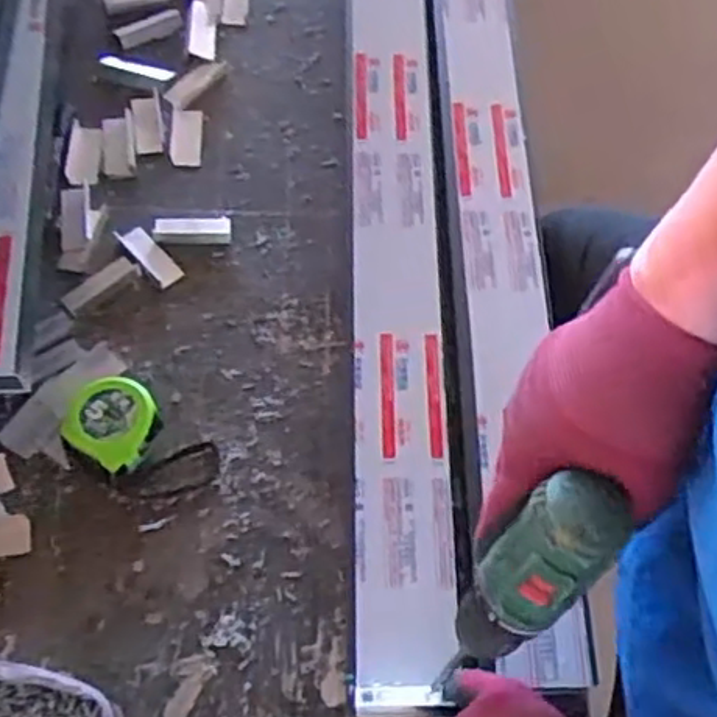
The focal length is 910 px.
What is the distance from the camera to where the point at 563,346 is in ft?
1.50

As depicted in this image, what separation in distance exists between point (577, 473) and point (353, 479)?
0.29 m

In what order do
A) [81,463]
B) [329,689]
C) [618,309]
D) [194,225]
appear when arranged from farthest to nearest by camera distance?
[194,225]
[81,463]
[329,689]
[618,309]

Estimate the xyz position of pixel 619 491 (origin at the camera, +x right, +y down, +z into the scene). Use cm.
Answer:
(12.2, 6.2, 42.4)

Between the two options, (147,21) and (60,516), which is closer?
(60,516)

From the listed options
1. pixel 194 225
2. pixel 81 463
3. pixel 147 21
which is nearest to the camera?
pixel 81 463

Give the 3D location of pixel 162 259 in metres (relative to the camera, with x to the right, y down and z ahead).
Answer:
(-0.168, -0.085, 0.790)

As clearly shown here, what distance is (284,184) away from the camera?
2.756ft

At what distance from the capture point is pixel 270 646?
64.1 centimetres

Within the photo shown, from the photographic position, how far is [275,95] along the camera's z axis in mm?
896

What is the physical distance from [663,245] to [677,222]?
1.2cm

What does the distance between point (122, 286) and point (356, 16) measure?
0.35 m

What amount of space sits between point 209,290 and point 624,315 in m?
0.44

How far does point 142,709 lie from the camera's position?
2.032 feet

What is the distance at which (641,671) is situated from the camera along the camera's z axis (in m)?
0.52

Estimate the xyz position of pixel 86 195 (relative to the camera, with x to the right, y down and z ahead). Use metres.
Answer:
(-0.241, -0.144, 0.819)

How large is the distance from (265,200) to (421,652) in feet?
1.39

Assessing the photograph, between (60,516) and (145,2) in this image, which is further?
(145,2)

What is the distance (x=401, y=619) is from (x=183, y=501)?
0.619 feet

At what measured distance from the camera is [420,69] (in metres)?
0.87

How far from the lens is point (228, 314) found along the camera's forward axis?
77.3cm

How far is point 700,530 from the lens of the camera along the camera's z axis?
0.40 meters
